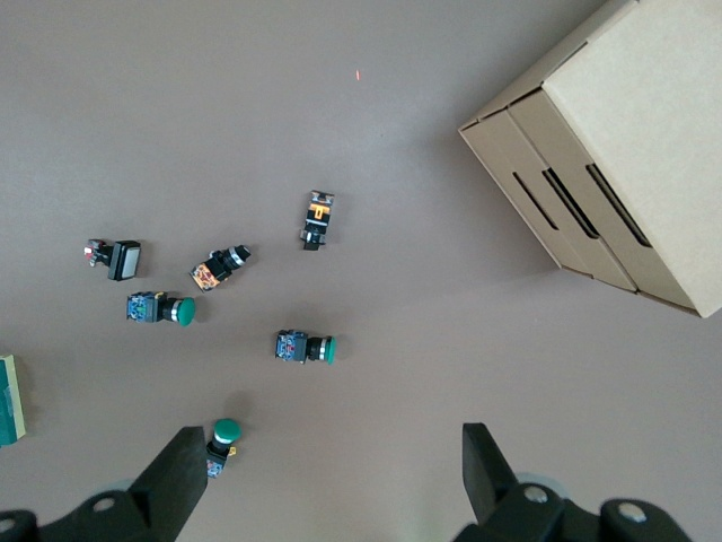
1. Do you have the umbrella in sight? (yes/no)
no
